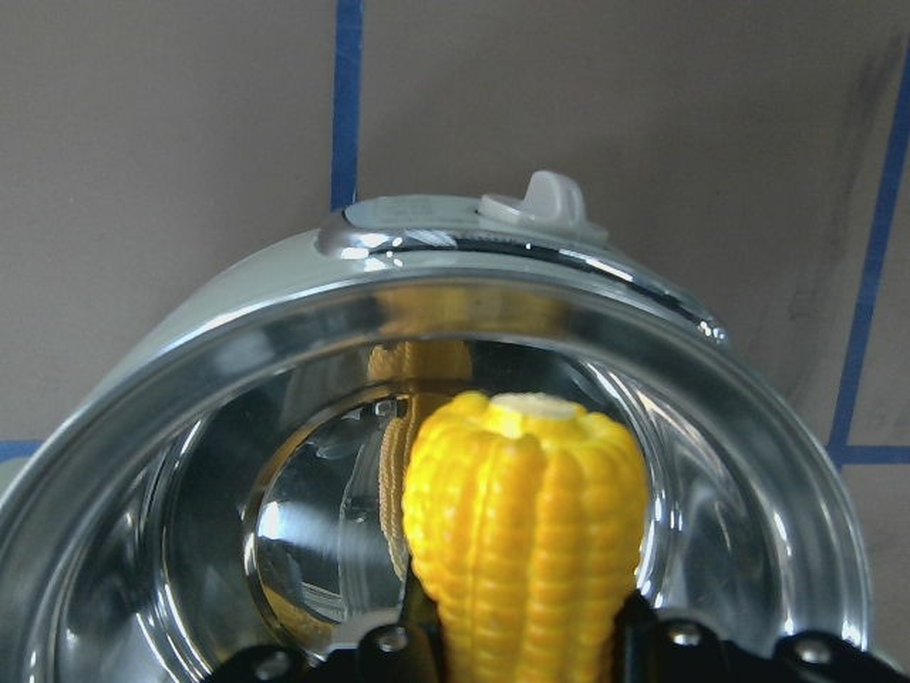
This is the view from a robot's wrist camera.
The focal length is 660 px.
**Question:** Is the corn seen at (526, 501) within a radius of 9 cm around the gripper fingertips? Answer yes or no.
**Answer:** yes

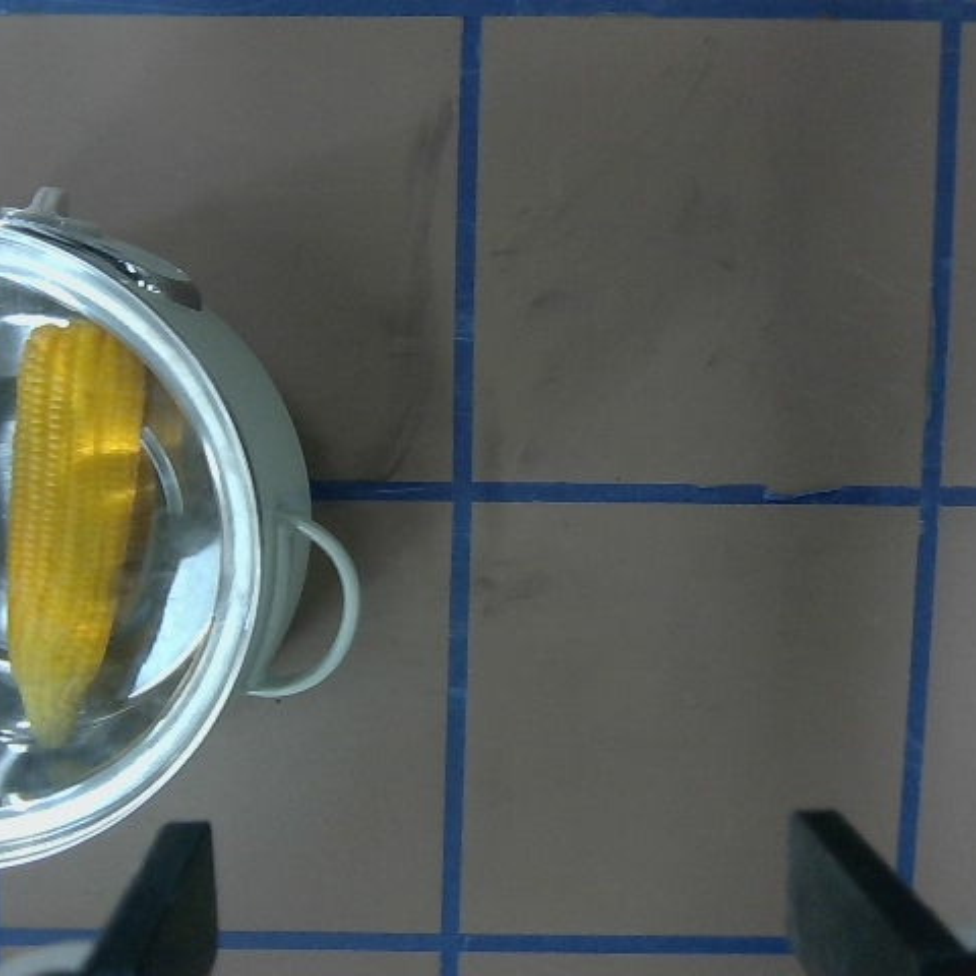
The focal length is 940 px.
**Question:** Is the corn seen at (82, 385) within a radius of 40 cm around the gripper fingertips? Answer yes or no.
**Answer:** yes

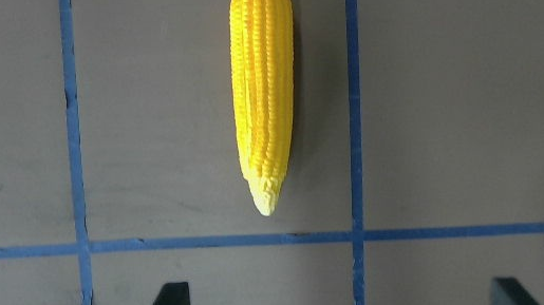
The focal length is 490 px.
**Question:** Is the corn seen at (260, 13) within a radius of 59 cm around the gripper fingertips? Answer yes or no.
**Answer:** yes

